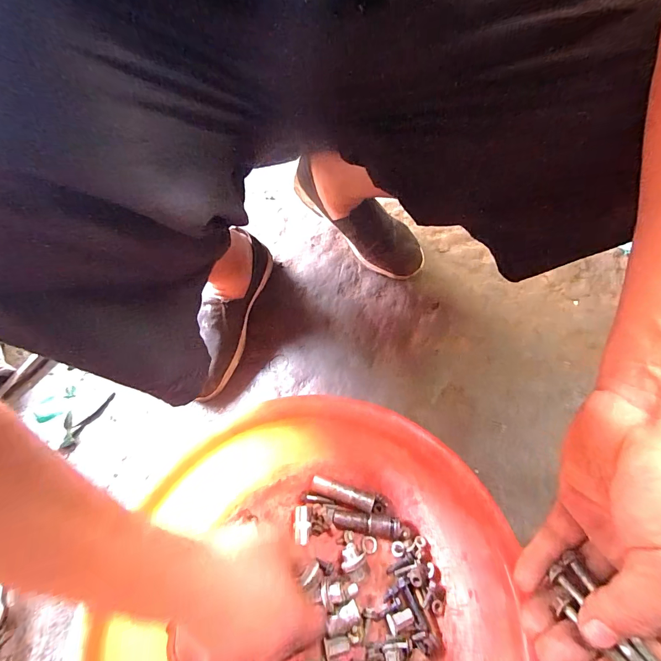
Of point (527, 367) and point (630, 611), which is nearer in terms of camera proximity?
point (630, 611)

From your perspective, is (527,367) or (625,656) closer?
(625,656)

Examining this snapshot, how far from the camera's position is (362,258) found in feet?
2.122

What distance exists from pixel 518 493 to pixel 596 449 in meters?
0.284

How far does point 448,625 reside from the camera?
0.363m

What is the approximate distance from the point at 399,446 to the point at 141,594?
0.253 m

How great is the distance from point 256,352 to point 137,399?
0.627 feet

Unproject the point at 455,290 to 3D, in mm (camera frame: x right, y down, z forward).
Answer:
(207, -66, 601)

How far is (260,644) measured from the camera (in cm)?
27.0

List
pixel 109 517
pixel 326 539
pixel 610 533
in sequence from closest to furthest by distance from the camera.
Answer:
1. pixel 610 533
2. pixel 109 517
3. pixel 326 539

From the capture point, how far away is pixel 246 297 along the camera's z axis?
22.31 inches

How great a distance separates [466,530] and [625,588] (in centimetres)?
20.0

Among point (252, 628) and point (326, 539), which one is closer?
point (252, 628)

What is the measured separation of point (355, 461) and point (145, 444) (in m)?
0.302

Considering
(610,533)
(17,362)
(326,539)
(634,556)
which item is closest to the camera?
(634,556)

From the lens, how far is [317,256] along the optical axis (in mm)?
666

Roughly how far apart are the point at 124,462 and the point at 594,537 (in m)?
0.524

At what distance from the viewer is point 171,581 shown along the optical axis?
244mm

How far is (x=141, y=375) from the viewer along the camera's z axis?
0.286 m

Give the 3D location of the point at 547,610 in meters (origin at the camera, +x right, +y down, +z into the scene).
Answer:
(0.125, 0.162, 0.210)

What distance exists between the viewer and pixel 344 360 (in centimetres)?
55.2

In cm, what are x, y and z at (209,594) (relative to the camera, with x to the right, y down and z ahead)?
(-8.4, 18.4, 25.3)

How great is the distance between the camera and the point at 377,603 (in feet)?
1.265
